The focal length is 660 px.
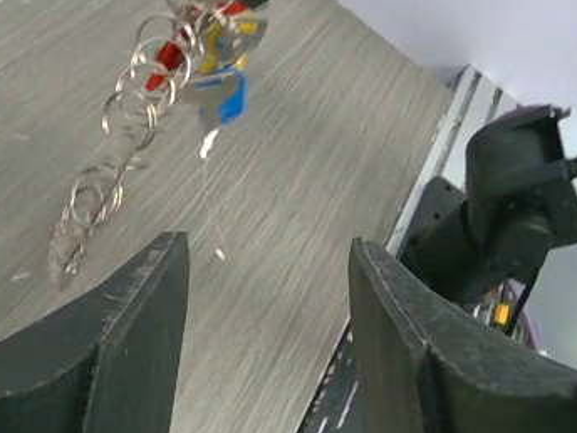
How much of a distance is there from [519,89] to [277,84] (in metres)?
0.324

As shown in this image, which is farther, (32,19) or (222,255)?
(32,19)

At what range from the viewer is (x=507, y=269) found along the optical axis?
1.399ft

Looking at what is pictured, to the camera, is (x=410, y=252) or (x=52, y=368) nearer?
(x=52, y=368)

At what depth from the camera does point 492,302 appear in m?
0.532

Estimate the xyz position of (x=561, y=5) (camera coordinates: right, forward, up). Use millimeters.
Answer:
(275, 654, 212)

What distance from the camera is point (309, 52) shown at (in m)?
0.596

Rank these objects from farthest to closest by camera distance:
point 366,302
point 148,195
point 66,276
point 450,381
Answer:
1. point 148,195
2. point 66,276
3. point 366,302
4. point 450,381

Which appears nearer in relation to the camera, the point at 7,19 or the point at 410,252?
the point at 7,19

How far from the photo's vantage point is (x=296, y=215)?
1.568 feet

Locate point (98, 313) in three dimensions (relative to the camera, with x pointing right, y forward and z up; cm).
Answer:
(-2.8, 9.7, -1.4)

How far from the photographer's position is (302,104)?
0.551 metres

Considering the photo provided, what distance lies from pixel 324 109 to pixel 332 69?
0.059m

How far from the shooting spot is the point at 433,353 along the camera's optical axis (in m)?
0.082

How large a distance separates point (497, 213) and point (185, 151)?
0.694 ft

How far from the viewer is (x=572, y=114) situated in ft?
1.325

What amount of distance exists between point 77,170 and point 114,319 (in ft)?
1.097

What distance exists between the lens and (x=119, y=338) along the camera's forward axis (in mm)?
87

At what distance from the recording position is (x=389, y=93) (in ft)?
2.044

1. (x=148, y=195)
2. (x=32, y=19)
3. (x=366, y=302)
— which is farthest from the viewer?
(x=32, y=19)

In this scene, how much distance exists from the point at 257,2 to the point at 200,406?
22.6cm

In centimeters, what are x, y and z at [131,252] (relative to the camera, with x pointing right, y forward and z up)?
(-9.4, 39.7, -2.1)

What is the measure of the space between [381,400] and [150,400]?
36mm
